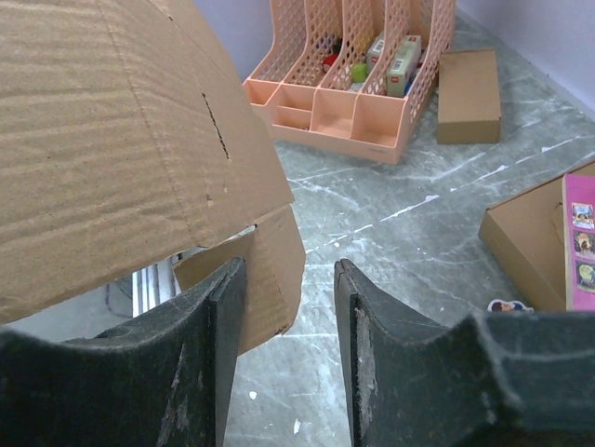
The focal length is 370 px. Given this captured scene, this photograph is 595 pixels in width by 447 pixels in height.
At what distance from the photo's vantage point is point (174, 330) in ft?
0.238

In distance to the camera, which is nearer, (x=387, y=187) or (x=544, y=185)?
(x=544, y=185)

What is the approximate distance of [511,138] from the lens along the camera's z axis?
1.941 feet

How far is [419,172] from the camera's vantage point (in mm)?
603

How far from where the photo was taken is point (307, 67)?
0.755 metres

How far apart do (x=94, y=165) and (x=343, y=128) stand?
0.605 m

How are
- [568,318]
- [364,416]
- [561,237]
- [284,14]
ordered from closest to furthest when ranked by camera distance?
[568,318]
[364,416]
[561,237]
[284,14]

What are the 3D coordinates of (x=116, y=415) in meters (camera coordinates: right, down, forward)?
(-0.026, 0.027, 0.049)

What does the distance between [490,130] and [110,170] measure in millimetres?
601

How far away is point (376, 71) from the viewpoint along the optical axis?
25.54 inches

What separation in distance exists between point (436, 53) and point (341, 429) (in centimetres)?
62.1

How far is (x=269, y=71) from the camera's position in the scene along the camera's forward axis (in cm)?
75.9

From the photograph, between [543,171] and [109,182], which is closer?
[109,182]

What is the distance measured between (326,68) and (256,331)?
73.1 cm

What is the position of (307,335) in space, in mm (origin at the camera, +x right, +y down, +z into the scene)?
(4, 159, 506)

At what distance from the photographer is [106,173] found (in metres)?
0.103

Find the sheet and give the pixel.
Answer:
(271, 270)

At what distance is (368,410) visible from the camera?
8.5 cm
